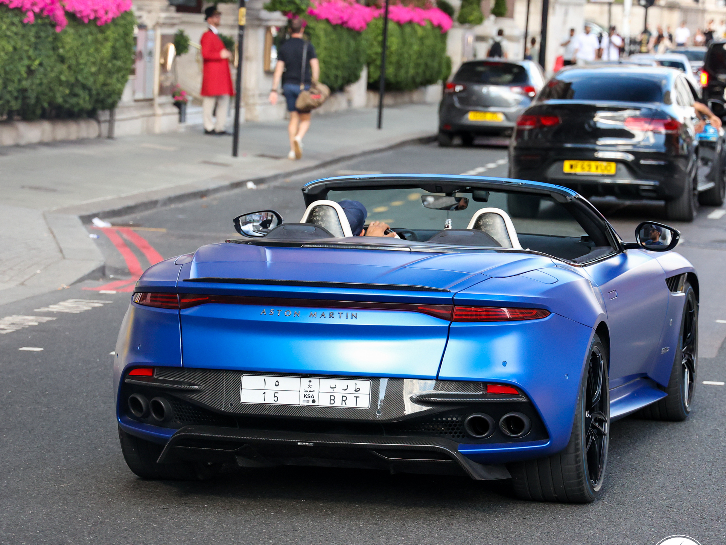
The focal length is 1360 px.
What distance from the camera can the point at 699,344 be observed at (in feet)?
28.9

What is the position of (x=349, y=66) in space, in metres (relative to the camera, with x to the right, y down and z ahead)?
(-0.32, -4.71, 31.28)

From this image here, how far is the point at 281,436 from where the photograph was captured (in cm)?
459

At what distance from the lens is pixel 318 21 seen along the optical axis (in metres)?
29.3

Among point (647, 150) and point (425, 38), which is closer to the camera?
point (647, 150)

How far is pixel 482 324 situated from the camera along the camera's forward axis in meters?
4.53

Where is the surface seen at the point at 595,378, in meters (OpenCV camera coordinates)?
(0.88, 0.40, 5.12)

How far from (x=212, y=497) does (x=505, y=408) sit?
4.02 feet

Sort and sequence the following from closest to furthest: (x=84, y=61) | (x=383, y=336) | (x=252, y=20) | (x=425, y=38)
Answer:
(x=383, y=336) < (x=84, y=61) < (x=252, y=20) < (x=425, y=38)

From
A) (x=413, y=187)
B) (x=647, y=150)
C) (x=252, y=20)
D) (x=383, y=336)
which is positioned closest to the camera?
(x=383, y=336)

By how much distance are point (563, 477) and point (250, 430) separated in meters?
1.15

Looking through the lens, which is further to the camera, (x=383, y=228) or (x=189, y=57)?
(x=189, y=57)

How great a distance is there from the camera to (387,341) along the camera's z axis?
177 inches

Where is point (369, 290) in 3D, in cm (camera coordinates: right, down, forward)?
(2, 6, 452)

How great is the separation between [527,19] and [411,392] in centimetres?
4168

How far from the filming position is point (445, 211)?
593cm

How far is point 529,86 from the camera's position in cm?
2533

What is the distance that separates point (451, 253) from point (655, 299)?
1.58 m

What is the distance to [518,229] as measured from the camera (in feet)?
21.5

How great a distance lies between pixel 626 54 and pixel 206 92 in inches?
1275

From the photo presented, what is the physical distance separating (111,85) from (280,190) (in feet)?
14.7

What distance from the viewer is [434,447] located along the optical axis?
14.8ft
